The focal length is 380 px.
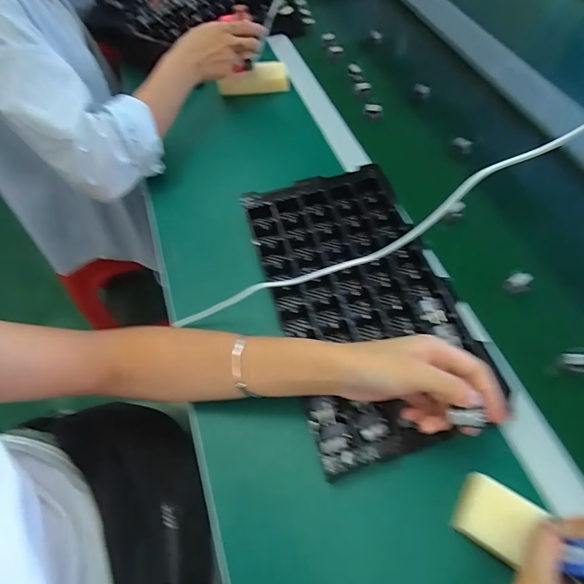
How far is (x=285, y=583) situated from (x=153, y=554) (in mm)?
165

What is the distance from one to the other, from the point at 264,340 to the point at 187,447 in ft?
0.665

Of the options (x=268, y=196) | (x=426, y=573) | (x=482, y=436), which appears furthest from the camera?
(x=268, y=196)

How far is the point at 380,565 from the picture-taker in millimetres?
332

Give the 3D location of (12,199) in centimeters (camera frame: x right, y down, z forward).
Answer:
(-51.0, -16.9, 69.7)

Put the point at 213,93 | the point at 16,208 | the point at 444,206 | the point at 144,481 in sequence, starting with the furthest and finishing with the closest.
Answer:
the point at 16,208 → the point at 213,93 → the point at 144,481 → the point at 444,206

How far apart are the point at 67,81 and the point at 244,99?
28.4 cm

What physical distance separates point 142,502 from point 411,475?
0.299 meters

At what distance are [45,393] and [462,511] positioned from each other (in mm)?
386

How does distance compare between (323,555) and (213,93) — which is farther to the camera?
(213,93)

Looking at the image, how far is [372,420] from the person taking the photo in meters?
0.374

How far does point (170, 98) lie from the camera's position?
1.969 feet

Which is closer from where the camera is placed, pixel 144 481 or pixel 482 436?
pixel 482 436

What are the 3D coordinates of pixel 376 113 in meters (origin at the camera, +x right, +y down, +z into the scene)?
(0.143, -0.301, 0.644)

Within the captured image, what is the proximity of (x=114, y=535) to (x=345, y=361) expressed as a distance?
0.325m

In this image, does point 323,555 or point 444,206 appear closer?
point 444,206

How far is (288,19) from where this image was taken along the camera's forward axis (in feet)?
2.512

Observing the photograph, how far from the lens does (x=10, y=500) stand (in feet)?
0.816

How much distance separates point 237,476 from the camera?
0.379 m

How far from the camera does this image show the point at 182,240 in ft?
2.279

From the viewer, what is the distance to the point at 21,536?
24.4 centimetres

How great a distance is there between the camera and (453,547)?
33.2cm

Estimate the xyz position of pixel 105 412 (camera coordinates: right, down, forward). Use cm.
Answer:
(-23.0, 14.9, 47.1)
